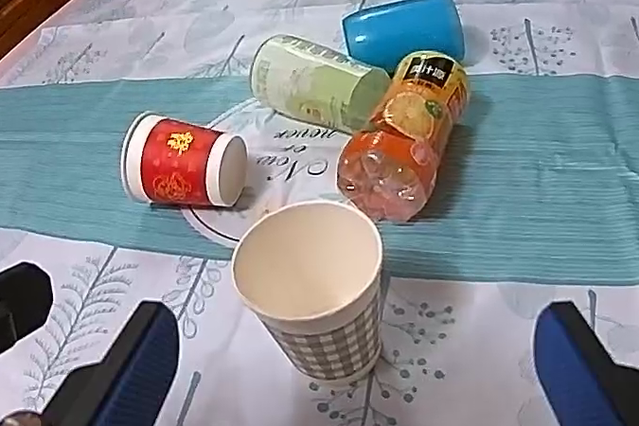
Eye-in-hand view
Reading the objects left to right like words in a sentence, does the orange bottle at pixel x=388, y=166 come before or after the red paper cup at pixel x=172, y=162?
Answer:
after
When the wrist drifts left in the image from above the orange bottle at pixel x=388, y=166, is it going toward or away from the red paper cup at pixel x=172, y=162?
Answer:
toward
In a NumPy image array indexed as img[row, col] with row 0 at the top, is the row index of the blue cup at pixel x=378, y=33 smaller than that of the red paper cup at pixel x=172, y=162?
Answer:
yes
